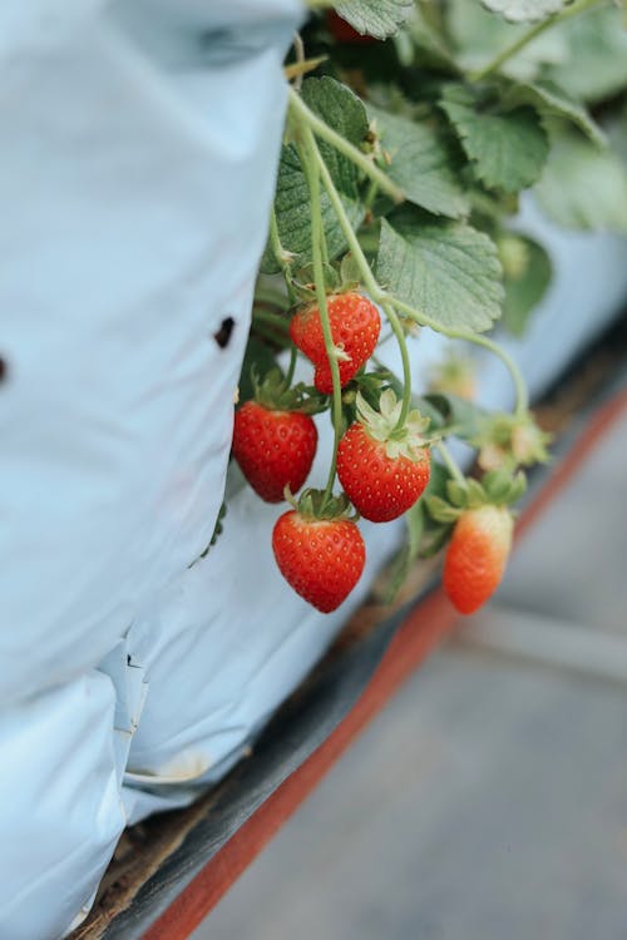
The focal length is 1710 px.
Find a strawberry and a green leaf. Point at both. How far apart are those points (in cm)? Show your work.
Strawberry: at (384, 460), depth: about 52.1 cm
Green leaf: at (339, 167), depth: about 56.8 cm
Offset across the image: about 9.9 cm
Depth offset = 56.8 - 52.1 = 4.7 cm
Distance = sqrt(offset across the image^2 + depth offset^2) = sqrt(9.9^2 + 4.7^2) = 11.0 cm
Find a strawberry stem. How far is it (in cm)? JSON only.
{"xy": [321, 293], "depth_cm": 49.1}
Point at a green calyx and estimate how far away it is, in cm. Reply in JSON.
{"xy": [477, 494], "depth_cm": 61.6}
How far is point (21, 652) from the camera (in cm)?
45.5
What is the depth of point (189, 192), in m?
0.427
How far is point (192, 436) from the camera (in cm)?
47.0
